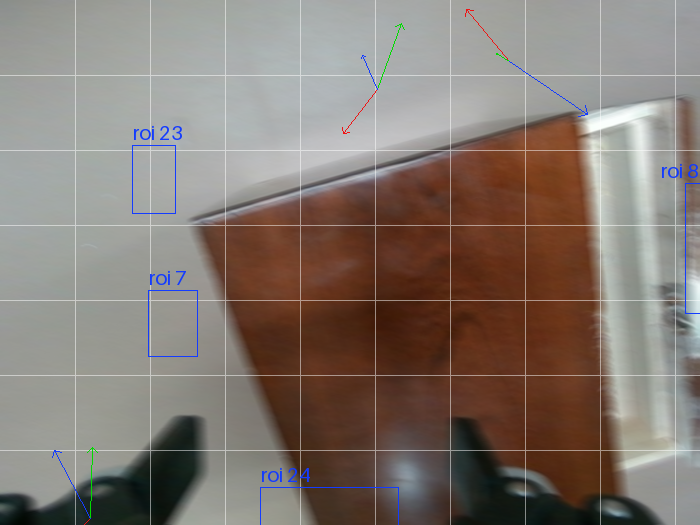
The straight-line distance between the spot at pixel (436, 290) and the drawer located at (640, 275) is 19.8 centimetres.
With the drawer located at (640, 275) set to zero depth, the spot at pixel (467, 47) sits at 7.7 centimetres.
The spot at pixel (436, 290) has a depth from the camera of 29.3 centimetres.
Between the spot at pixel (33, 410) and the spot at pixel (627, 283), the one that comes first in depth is the spot at pixel (627, 283).
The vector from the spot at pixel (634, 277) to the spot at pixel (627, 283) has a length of 1.4 centimetres.
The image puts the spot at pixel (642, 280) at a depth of 35.7 centimetres.
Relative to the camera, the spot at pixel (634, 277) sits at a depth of 36.4 centimetres.
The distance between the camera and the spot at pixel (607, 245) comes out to 38.0 centimetres.
